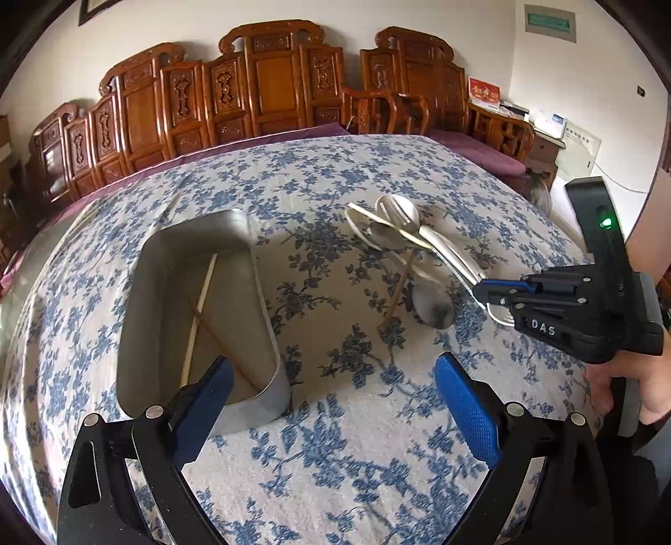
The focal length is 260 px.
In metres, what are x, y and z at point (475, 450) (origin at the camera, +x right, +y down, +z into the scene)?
(0.046, 0.054, 0.063)

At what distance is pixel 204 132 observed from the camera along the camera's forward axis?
961mm

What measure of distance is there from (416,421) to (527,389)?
111 mm

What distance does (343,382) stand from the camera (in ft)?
0.603

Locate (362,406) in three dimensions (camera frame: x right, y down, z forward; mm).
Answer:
(19, 87, 170)

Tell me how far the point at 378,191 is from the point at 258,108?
1.013 meters

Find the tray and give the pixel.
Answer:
(256, 294)

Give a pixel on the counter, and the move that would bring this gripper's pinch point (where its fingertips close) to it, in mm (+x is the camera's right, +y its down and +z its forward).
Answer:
(336, 440), offset (1, 71, 22)

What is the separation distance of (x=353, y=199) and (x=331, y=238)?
0.333 ft

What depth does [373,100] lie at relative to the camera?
0.774 metres

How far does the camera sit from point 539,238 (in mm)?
321

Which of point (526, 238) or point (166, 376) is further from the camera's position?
point (526, 238)

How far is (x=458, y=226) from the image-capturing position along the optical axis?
326 millimetres

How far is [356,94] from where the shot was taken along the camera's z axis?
87.2 centimetres

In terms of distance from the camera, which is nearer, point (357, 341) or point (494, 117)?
point (357, 341)

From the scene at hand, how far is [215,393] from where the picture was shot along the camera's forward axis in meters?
0.086

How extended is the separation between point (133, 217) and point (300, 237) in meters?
0.354

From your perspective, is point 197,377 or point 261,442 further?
point 197,377

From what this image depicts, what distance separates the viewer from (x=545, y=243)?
31.3cm
